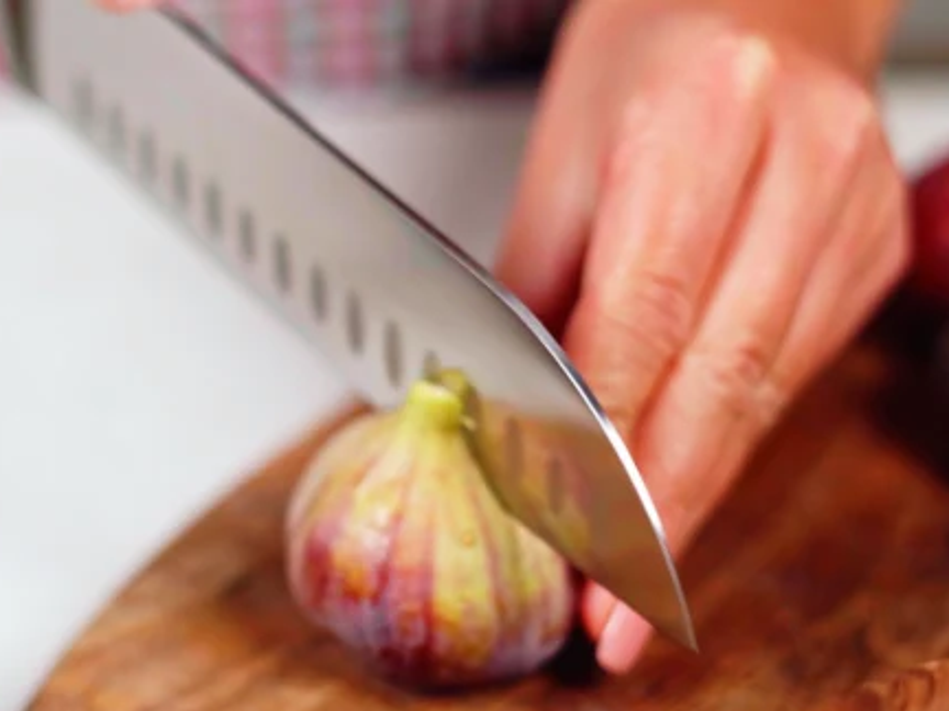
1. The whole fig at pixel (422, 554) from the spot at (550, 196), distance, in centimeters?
8.2 cm
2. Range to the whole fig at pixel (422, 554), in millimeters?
440 mm
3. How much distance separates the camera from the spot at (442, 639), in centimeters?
44.2 cm
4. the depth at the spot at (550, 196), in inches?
19.1 in
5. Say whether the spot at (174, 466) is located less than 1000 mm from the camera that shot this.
Yes
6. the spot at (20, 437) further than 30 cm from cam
Yes
